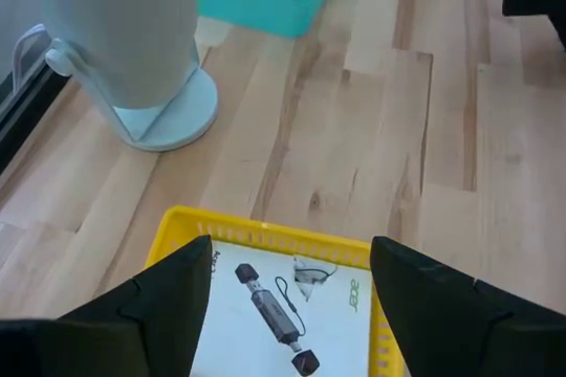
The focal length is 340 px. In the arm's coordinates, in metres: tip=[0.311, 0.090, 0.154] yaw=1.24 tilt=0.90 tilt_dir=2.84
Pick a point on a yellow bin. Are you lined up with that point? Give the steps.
Yellow bin: at (188, 223)
Going straight down, the gripper lands at: (285, 320)
Gap right in the image ≈ -0.062 m
Gap up in the image ≈ 0.058 m
Image right, in the arm's axes = (cos(yaw), sin(yaw)) = (cos(1.24), sin(1.24)) = (0.325, 0.946)
Image up, in the arm's axes = (-sin(yaw), cos(yaw)) = (-0.946, 0.325)
Move = gap right × image right + gap up × image up = -0.062 × (0.325, 0.946) + 0.058 × (-0.946, 0.325) = (-0.075, -0.040) m
New position = tip + move = (0.311, 0.090) + (-0.075, -0.040) = (0.236, 0.050) m
Distance to move = √((-0.075)² + (-0.040)²) = 0.085 m
Lined up (within 0.02 m)? 0.085 ≥ 0.02, so no
